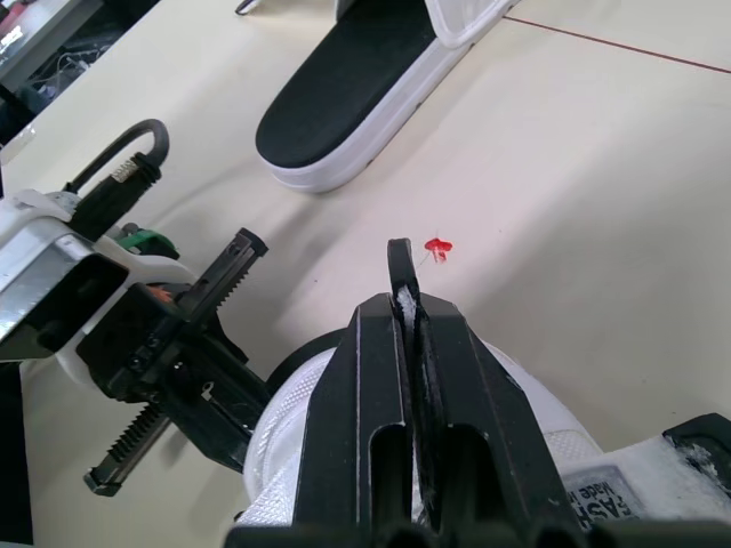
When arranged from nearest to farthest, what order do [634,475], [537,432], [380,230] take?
[537,432], [634,475], [380,230]

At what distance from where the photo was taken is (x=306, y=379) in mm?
119

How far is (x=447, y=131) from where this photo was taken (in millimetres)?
241

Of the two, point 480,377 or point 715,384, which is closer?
point 480,377

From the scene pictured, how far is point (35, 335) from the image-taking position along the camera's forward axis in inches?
5.22

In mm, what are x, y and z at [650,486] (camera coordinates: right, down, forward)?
(53, 39, 84)

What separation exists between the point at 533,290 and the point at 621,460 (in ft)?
0.321

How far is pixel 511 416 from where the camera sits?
2.54 inches

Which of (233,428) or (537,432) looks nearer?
(537,432)

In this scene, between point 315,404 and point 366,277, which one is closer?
point 315,404

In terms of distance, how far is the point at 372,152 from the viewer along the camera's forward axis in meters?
0.250

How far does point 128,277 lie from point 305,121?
138mm

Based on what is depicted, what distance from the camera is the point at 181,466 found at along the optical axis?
22.2cm

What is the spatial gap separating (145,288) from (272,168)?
0.113m

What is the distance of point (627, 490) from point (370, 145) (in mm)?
206

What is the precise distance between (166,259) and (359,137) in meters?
0.118

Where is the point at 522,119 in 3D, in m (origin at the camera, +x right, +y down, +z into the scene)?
(0.077, -0.080, 0.222)

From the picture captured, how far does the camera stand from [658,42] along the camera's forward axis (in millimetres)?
208

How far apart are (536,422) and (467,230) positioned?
15.0 centimetres

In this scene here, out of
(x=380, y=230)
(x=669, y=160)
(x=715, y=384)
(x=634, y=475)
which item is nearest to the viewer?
(x=634, y=475)

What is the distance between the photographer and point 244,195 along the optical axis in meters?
0.297

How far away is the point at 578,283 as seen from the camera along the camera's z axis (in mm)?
171

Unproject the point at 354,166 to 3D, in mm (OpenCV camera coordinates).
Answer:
(-8, -63, 248)
